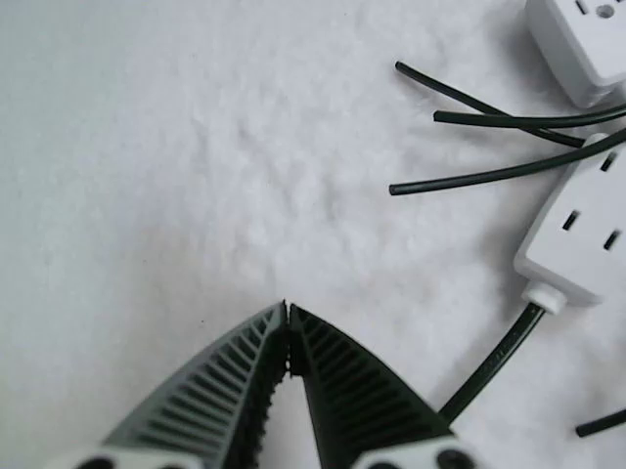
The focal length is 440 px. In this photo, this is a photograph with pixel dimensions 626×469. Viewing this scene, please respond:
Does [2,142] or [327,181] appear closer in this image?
[327,181]

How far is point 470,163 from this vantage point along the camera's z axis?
16.6 cm

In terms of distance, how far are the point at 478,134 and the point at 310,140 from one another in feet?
0.220

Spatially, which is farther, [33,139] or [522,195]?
[33,139]

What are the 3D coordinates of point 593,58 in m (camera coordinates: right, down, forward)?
(0.091, -0.058, 0.143)

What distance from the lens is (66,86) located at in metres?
0.241

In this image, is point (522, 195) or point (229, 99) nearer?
point (522, 195)

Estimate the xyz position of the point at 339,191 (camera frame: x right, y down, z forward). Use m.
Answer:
(0.011, -0.018, 0.177)

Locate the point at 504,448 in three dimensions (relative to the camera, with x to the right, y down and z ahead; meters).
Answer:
(0.059, 0.066, 0.137)

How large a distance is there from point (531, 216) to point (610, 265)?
33mm

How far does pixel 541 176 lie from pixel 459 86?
48mm

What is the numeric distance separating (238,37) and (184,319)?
13.6 centimetres

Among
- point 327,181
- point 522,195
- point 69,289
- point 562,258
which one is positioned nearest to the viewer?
point 562,258

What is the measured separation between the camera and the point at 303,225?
0.178m

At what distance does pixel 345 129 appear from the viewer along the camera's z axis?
18.5 cm

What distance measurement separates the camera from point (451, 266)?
15.7 cm

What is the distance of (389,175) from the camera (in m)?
0.173

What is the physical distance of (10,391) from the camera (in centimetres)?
19.4

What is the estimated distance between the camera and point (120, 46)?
0.237 metres

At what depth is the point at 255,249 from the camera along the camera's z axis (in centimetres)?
18.1

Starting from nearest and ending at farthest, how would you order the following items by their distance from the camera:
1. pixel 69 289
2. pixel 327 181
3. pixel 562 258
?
1. pixel 562 258
2. pixel 327 181
3. pixel 69 289

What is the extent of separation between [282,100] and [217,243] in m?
0.070

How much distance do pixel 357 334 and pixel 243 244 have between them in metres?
0.060
